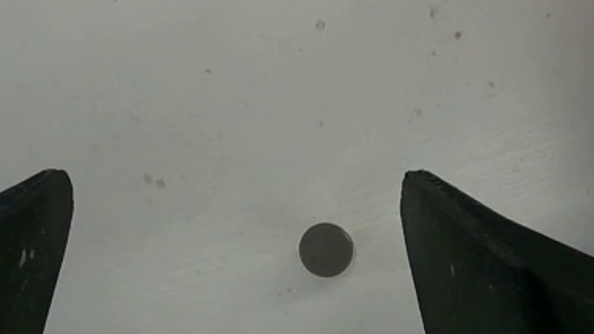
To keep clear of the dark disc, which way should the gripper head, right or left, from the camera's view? left
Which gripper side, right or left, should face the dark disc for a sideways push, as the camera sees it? right
